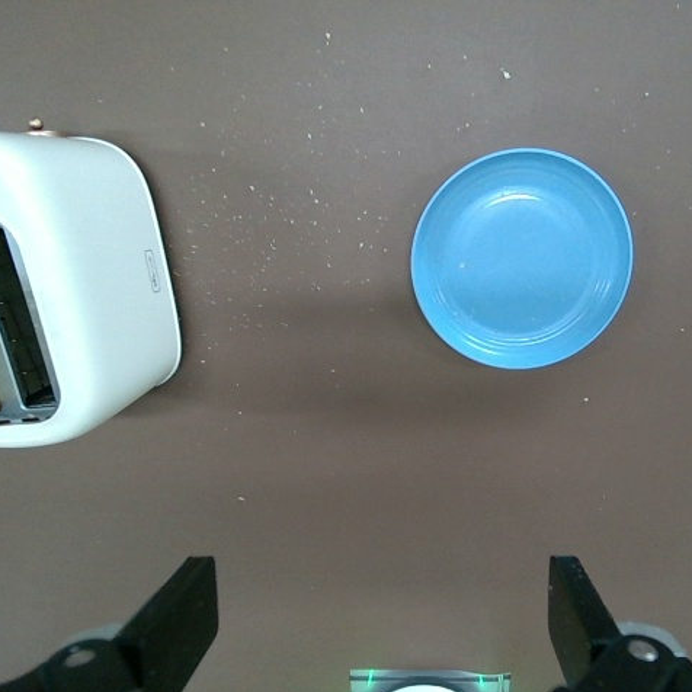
Distance from the claw tips to the blue plate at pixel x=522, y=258 is estimated at 15.7 inches.
Distance from the claw tips to the toaster is estimated at 14.1 inches.
